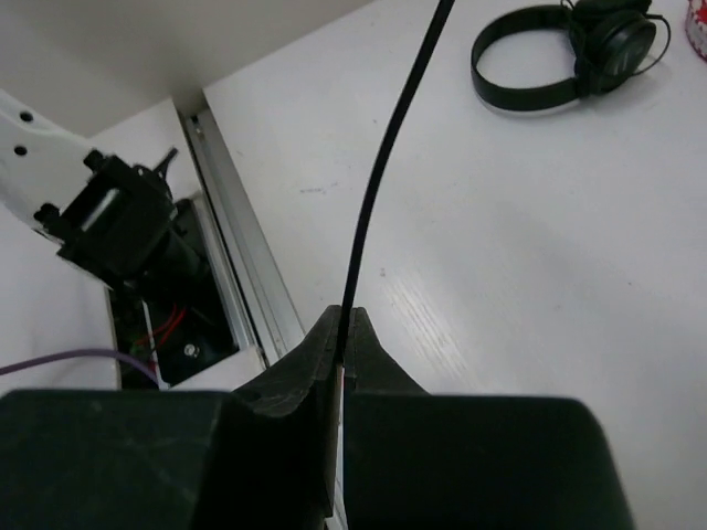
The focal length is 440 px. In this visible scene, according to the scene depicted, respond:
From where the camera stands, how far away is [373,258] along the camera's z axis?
1.273 feet

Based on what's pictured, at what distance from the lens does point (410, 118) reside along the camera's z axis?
1.524 ft

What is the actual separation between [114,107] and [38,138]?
34.3cm

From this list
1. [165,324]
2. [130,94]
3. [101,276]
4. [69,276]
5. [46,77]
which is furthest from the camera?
[130,94]

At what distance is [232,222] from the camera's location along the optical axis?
45.8cm

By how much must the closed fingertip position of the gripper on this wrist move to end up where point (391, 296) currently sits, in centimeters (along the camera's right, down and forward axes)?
(3.0, 1.0, 21.6)

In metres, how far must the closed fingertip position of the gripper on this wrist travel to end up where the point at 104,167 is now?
0.228

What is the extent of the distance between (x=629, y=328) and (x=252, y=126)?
440 millimetres

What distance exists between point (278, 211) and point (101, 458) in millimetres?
422

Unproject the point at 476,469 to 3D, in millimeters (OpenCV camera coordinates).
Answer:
(8, 14, 30)

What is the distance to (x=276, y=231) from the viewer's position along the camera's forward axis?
0.430 metres

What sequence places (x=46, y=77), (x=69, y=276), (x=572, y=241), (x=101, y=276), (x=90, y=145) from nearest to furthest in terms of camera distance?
(x=90, y=145)
(x=101, y=276)
(x=572, y=241)
(x=69, y=276)
(x=46, y=77)

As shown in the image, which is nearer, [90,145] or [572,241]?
[90,145]

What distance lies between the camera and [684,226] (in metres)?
0.338

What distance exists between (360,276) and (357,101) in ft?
0.752

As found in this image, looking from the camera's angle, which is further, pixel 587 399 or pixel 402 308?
pixel 402 308

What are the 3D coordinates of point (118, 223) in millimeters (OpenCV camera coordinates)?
(-168, -26, 296)

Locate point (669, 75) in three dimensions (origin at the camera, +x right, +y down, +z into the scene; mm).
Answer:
(297, -180, 415)

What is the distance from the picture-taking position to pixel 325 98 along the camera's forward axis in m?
0.512

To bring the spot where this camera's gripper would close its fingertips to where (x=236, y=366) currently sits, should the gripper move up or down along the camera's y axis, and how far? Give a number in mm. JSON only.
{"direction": "down", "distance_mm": 67}

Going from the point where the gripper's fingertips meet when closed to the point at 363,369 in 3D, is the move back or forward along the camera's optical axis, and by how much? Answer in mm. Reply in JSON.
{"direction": "back", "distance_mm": 59}

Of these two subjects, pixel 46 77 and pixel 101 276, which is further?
pixel 46 77

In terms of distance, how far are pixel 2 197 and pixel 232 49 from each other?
388 millimetres

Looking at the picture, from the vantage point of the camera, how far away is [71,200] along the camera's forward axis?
27.8 centimetres

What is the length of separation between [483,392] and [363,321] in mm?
217

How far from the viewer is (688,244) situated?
0.330 meters

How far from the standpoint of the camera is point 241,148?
50.4 cm
